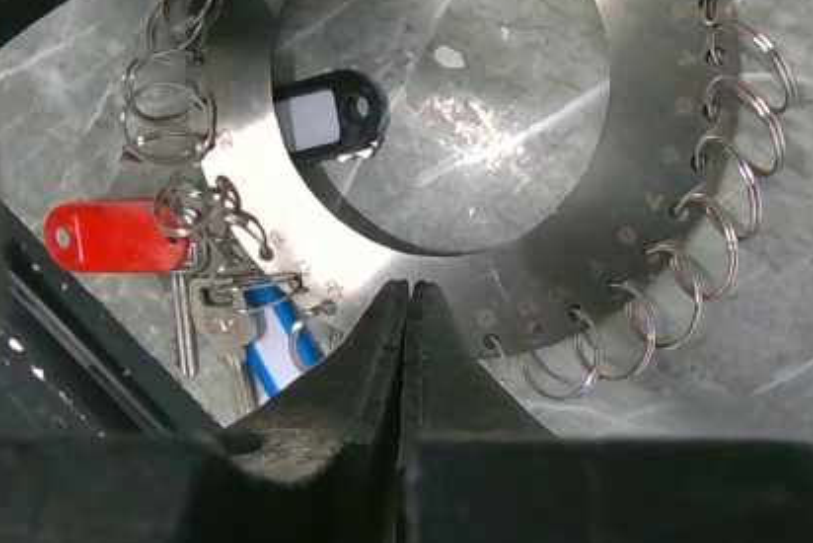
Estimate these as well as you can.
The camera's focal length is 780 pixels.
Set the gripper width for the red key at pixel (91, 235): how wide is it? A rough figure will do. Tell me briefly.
Roughly 2 cm.
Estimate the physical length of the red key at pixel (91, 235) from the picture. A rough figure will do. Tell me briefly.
Estimated 4 cm.
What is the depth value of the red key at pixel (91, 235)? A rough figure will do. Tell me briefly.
22 cm or so.
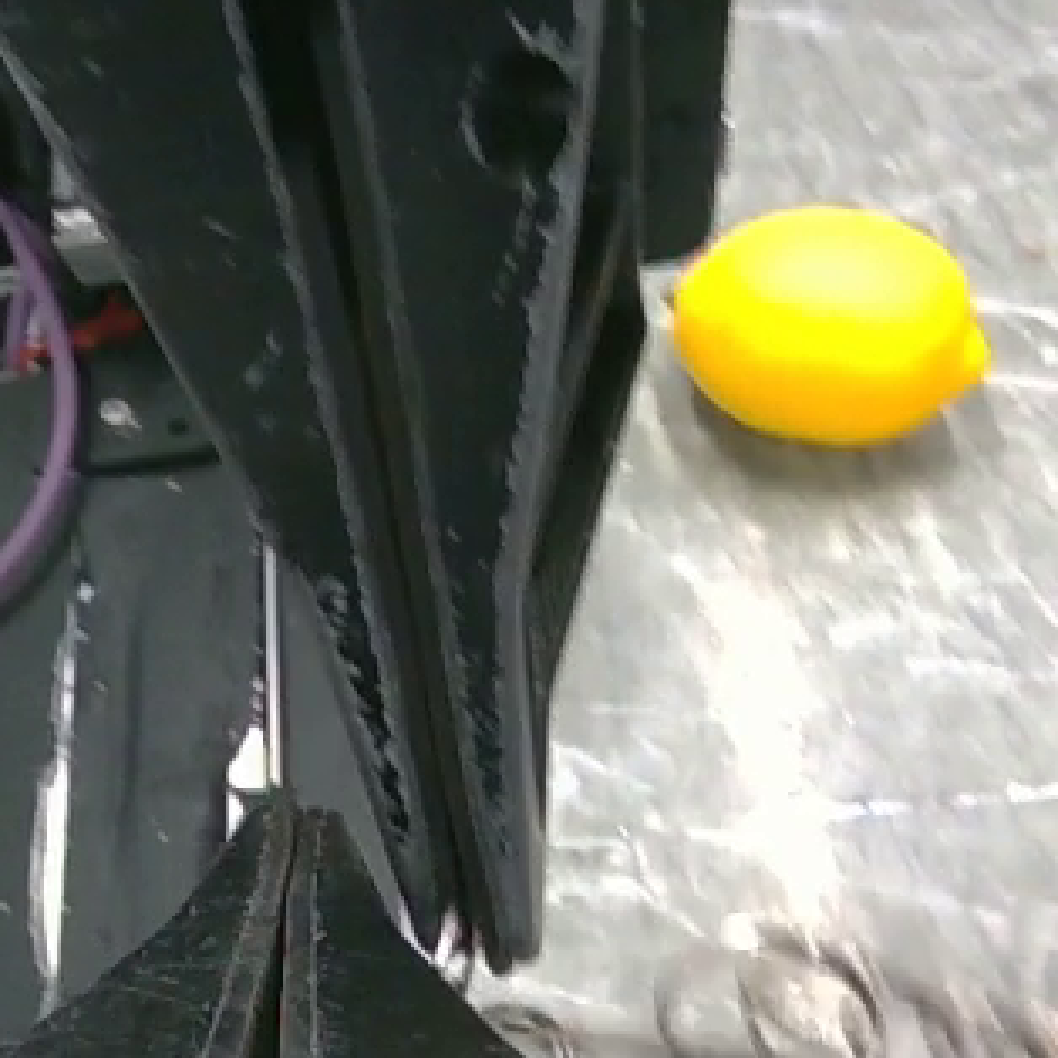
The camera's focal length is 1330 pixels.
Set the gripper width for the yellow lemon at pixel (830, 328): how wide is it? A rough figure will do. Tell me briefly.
Roughly 8 cm.
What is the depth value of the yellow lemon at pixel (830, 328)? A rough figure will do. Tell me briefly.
37 cm or so.
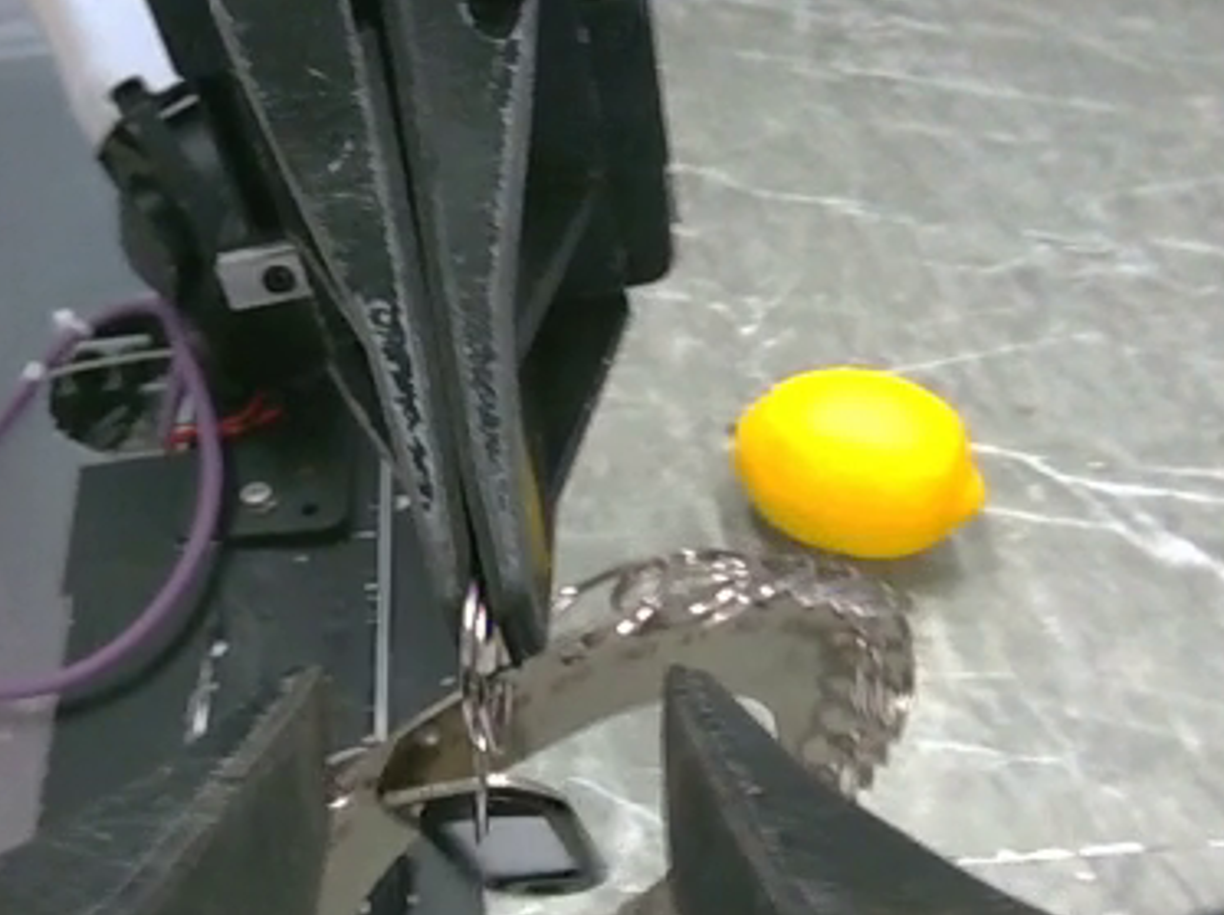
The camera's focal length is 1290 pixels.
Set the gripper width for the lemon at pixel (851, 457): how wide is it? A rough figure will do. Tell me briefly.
Roughly 8 cm.
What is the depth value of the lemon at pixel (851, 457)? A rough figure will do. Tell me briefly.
45 cm or so.
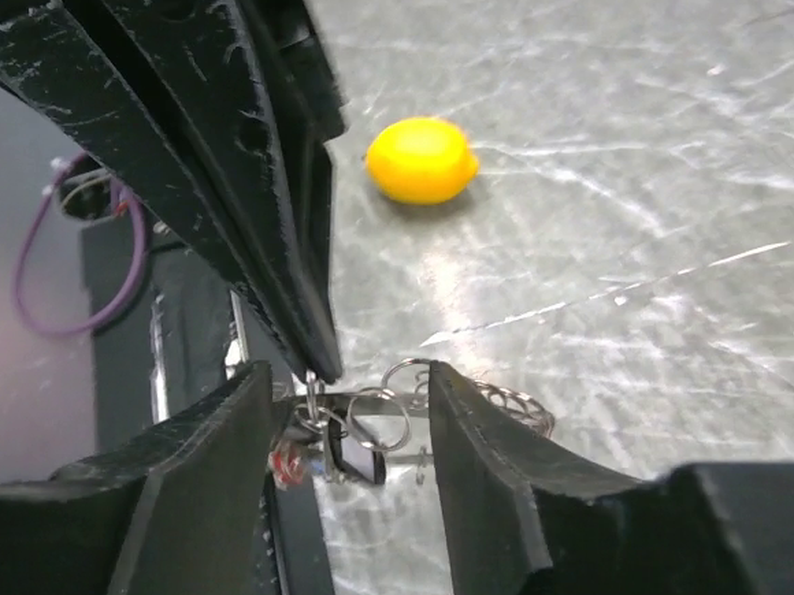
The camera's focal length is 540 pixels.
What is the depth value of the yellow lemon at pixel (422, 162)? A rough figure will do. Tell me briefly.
42 cm or so.
